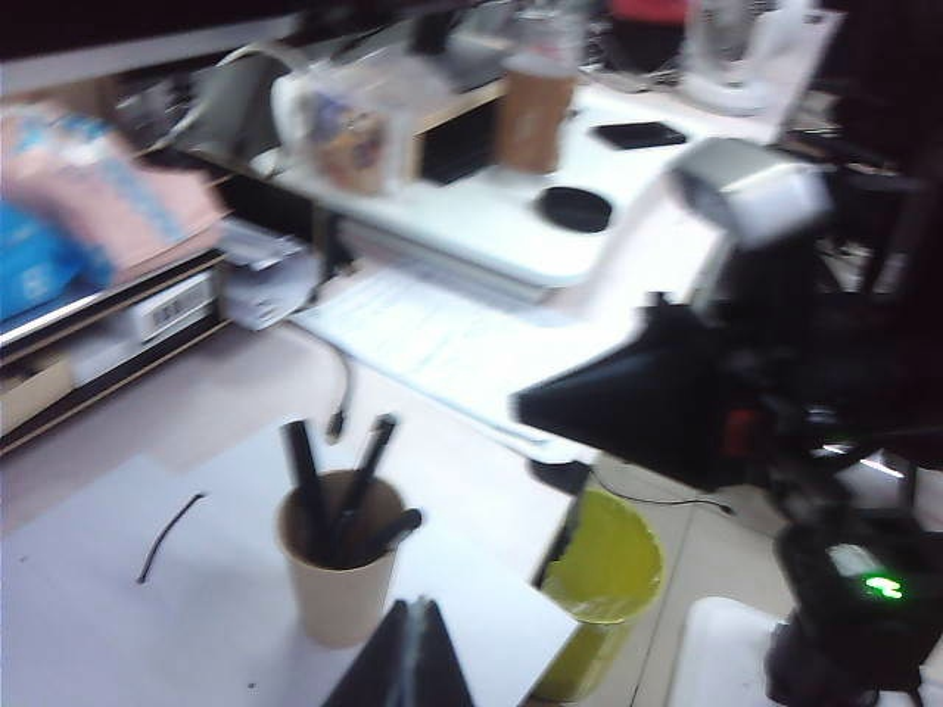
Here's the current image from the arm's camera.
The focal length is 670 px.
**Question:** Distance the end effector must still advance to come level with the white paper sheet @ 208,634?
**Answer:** Approx. 21.4 centimetres.

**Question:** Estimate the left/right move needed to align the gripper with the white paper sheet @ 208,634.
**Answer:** Left: 16.3 centimetres.

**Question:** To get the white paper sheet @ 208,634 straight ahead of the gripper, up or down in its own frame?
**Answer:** Down.

